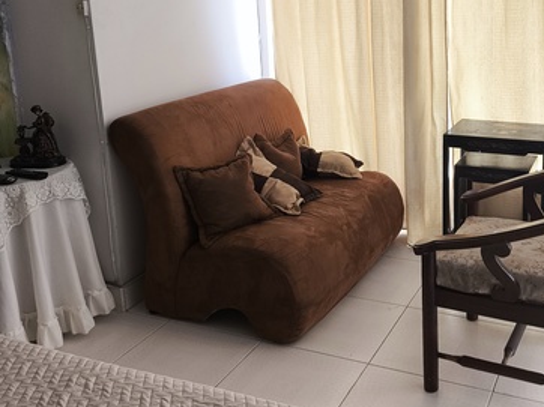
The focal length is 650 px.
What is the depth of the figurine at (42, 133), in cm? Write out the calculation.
Edge pixels: (38, 104), (38, 169)
Actual span: about 26.7 cm
Span in pixels = 169 - 104 = 65 px
Distance = focal length * actual span / span in pixels = 650 * 26.7 / 65 = 267.0 cm
